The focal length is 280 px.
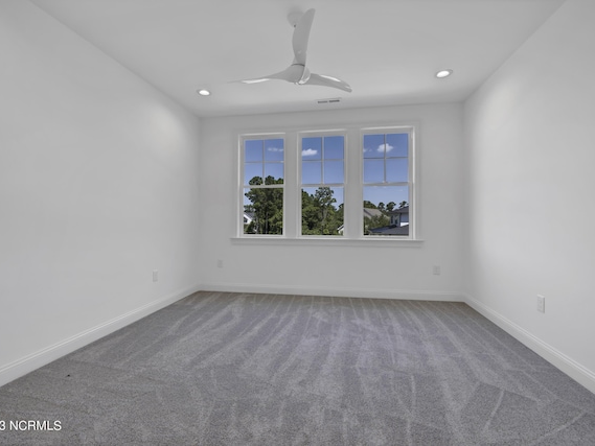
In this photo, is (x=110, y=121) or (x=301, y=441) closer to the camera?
(x=301, y=441)

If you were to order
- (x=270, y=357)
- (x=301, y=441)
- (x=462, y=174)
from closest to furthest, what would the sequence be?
(x=301, y=441), (x=270, y=357), (x=462, y=174)

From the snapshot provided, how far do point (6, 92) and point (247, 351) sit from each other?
2454 millimetres

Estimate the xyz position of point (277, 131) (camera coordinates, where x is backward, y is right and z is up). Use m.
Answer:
(-4.14, -0.29, 1.36)

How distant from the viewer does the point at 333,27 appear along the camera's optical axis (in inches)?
88.0

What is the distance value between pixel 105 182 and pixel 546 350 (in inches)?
157

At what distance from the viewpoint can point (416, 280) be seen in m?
3.76

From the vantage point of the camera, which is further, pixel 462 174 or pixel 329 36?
pixel 462 174

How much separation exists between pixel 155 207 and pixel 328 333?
2.41 metres

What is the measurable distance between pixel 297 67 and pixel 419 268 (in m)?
2.95

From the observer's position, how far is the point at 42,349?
2.08 meters

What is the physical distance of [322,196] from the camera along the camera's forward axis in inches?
162

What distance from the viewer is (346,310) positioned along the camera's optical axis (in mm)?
3322

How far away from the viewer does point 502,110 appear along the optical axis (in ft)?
8.98

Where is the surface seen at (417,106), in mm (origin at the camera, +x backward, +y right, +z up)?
(-3745, 1630, 1583)

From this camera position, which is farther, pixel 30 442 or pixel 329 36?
pixel 329 36

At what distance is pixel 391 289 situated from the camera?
382 cm

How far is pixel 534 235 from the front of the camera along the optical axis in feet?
7.47

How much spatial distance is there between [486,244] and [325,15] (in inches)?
110

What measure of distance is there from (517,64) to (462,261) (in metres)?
2.30

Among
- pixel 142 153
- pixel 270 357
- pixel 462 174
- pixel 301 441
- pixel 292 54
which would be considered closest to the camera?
pixel 301 441

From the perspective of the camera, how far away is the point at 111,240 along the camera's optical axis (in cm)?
271

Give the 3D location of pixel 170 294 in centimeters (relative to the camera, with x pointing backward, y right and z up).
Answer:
(-361, -162, -91)
